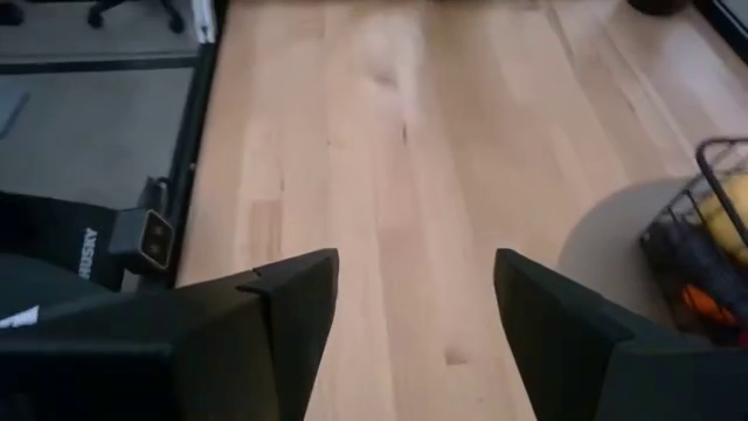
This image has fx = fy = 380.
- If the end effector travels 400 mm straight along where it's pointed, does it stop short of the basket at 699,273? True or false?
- false
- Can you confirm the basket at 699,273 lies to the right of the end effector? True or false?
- true
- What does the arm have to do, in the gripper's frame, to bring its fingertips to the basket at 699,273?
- right 272 mm; down 109 mm; forward 194 mm
